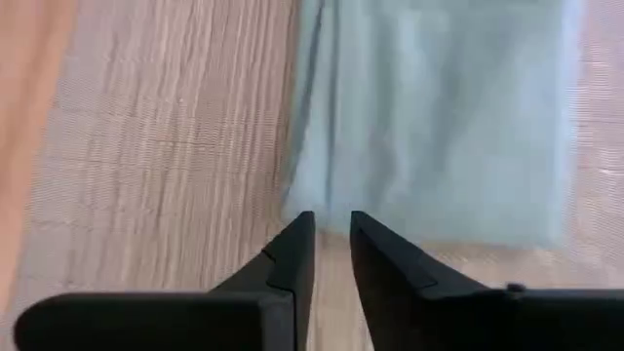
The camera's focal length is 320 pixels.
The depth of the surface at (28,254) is 15.6 cm.
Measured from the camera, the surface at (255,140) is 16.5 cm away.
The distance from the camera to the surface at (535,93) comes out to 16.3 cm.
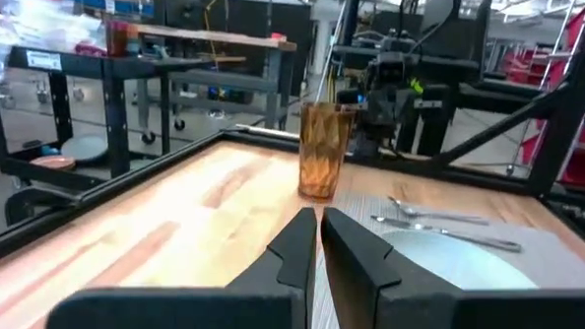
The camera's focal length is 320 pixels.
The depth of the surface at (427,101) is 54.9 cm.
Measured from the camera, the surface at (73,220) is 40.3 cm away.
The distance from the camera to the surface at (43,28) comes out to 146.9 cm.
